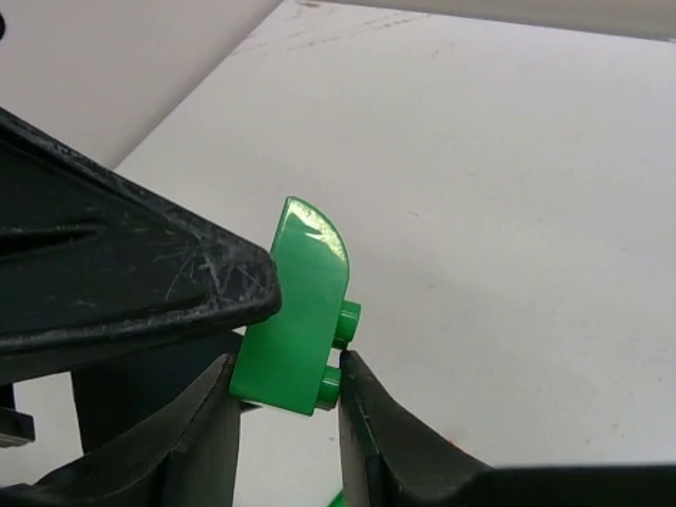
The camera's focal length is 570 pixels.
Seen from the camera, the point at 397,198 lies at a depth of 538 mm.
The point at 421,350 appears at a camera distance of 435 mm.
The range from the camera to the point at 206,12 is 765 mm.
The camera is separated from the point at 195,496 by 80 mm.
In this photo, of the point at 259,181 and the point at 556,378, the one closer to the camera is the point at 556,378.
